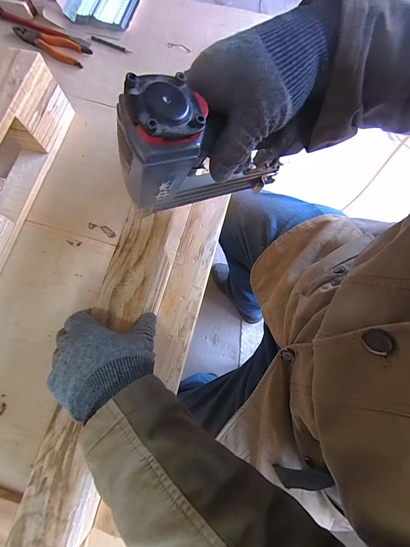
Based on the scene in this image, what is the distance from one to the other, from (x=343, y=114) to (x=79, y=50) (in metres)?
0.634

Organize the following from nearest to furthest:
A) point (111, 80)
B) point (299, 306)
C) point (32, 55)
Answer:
point (299, 306) < point (32, 55) < point (111, 80)

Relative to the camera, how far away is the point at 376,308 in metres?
0.208

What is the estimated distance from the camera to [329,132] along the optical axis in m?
0.259

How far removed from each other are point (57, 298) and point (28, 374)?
0.127m

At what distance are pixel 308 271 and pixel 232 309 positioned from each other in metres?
0.654

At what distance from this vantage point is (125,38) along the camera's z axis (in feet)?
1.929

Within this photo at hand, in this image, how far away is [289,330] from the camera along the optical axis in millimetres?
378

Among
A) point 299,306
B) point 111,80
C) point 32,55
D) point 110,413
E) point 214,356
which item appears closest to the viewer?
point 110,413

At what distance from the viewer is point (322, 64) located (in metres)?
0.208

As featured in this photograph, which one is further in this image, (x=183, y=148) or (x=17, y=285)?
(x=17, y=285)

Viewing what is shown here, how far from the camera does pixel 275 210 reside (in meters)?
0.576

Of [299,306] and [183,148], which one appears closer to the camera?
[183,148]

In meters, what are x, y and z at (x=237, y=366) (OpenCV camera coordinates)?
(0.119, 0.344, 0.993)

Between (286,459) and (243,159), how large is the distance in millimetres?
395

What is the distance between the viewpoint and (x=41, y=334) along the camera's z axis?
1.465 feet

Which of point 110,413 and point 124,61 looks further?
point 124,61

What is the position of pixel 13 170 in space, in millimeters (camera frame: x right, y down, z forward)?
(-365, -197, 510)

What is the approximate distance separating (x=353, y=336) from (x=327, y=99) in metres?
0.198

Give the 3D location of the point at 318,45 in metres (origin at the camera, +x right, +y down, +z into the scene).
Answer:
(0.084, -0.169, 0.198)

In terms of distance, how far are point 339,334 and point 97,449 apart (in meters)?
0.223

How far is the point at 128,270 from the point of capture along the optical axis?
0.349 m

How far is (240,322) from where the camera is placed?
1.041 metres
